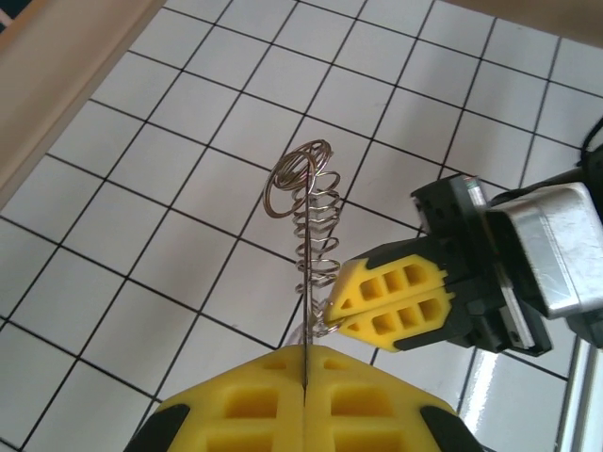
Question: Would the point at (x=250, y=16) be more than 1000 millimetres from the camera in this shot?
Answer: no

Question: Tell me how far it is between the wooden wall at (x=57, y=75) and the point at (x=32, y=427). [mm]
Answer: 447

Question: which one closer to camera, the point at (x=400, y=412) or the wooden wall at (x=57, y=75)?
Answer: point at (x=400, y=412)

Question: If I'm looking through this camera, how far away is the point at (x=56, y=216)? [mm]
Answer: 474

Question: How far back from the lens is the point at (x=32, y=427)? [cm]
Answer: 39.1

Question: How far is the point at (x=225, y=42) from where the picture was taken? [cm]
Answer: 57.2

